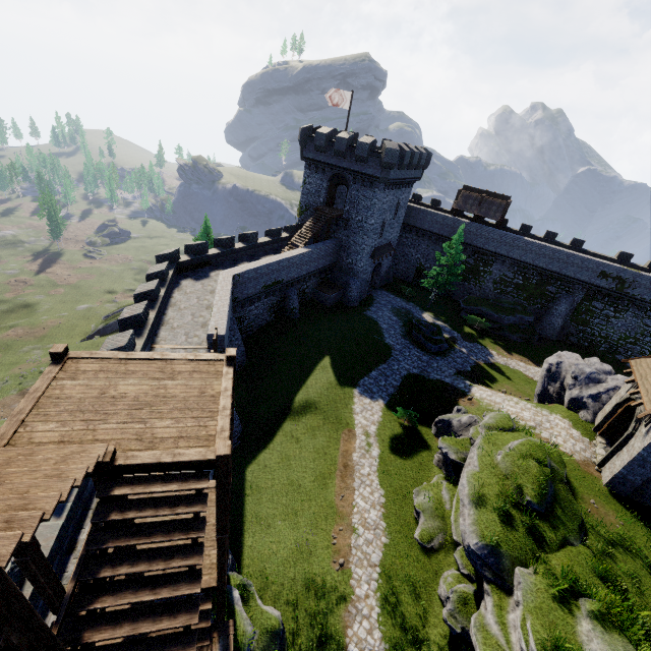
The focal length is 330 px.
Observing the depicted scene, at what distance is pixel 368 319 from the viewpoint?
36500 mm

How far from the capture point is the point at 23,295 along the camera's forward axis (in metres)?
66.1

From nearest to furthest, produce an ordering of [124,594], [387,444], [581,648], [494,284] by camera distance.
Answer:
[124,594], [581,648], [387,444], [494,284]

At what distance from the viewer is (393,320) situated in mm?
37438

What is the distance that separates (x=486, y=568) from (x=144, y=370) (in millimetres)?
15135

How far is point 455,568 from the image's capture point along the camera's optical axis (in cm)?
1582

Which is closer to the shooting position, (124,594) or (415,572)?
(124,594)

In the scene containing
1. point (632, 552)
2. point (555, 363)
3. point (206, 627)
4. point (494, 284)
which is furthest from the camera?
point (494, 284)

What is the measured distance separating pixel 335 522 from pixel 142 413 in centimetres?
1495

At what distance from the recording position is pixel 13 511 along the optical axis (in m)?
3.99

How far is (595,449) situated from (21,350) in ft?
240

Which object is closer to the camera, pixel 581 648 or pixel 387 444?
pixel 581 648

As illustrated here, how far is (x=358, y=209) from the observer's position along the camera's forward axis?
35.2 meters

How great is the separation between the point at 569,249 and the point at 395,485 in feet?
126

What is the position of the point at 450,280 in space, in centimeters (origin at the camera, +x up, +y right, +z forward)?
(568, 1562, 4081)

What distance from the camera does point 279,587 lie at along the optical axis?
15.4 metres

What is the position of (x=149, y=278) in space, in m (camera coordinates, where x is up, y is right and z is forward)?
(3.22, -12.01, 22.16)

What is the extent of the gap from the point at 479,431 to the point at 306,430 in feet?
38.1

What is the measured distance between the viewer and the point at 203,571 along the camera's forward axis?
950cm

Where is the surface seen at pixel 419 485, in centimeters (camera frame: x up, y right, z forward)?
(-983, 577, 1997)

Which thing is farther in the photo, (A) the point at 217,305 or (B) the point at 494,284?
(B) the point at 494,284

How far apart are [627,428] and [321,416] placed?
1930 centimetres

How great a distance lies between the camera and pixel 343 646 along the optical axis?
1354 centimetres
